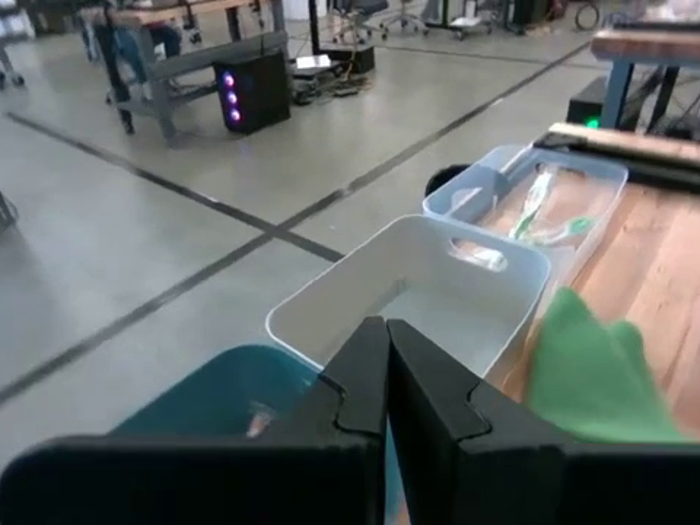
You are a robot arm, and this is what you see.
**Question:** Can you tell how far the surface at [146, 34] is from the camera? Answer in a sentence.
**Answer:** The depth of the surface at [146, 34] is 10.1 feet.

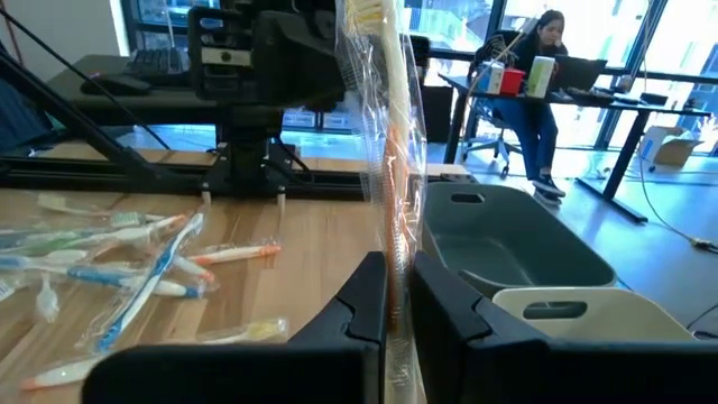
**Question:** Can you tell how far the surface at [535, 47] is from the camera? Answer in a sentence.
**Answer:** The depth of the surface at [535, 47] is 8.0 feet.

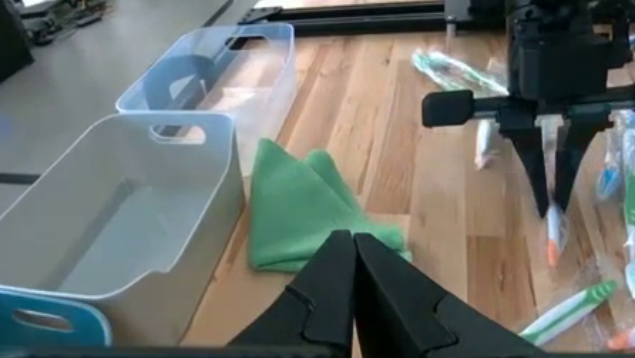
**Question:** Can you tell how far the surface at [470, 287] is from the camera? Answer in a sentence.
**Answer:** The depth of the surface at [470, 287] is 1.1 feet.

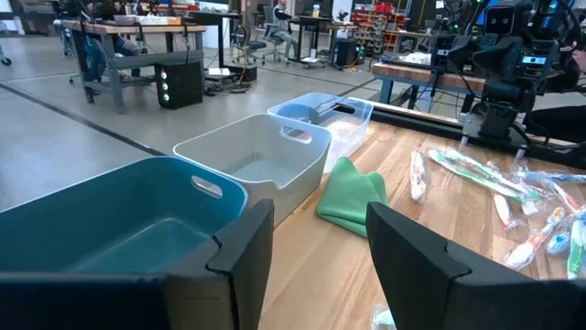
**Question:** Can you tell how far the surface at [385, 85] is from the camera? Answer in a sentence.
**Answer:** The depth of the surface at [385, 85] is 5.8 feet.

